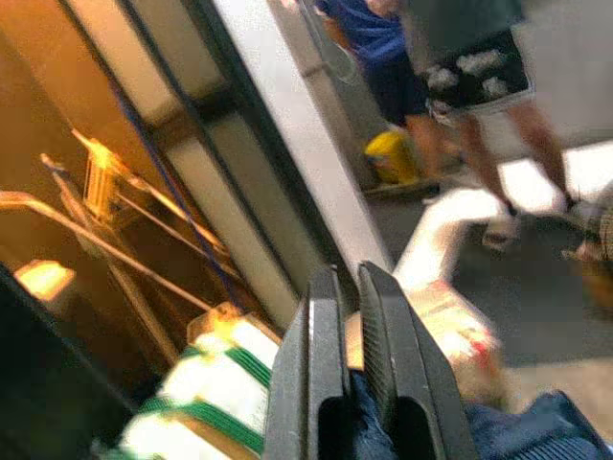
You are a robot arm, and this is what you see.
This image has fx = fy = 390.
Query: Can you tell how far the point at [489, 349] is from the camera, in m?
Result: That's 0.841m.
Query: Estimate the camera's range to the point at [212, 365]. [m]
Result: Approximately 0.341m.
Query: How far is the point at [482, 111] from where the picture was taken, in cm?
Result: 116.4cm or so.
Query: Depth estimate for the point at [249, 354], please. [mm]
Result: It's 362mm away.
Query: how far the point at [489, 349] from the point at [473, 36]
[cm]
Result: Close to 82.9cm.
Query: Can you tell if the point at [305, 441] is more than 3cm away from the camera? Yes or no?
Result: yes
